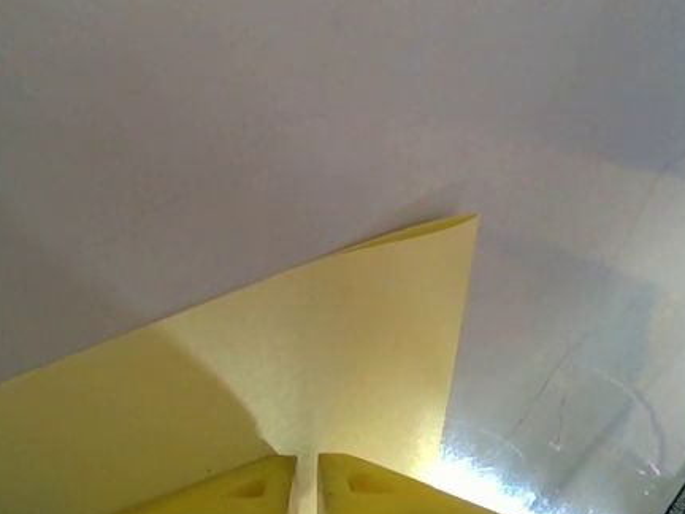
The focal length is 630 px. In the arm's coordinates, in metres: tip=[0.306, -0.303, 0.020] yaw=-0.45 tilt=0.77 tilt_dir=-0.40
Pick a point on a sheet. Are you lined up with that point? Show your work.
Sheet: at (341, 333)
Spot straight below the gripper: (294, 477)
Error right in the picture: about 0.009 m
Error up in the picture: about 0.022 m
Picture right, in the arm's axes = (cos(yaw), sin(yaw)) = (cos(-0.45), sin(-0.45)) = (0.900, -0.435)
Picture up, in the arm's axes = (-sin(yaw), cos(yaw)) = (0.435, 0.900)
Move = error right * picture right + error up * picture up = 0.009 * (0.900, -0.435) + 0.022 * (0.435, 0.900) = (0.018, 0.016) m
Goal = tip + move = (0.306, -0.303) + (0.018, 0.016) = (0.324, -0.287) m
Length of the move = sqrt(0.018^2 + 0.016^2) = 0.024 m
Lined up (within 0.02 m)? 0.024 >= 0.02, so no
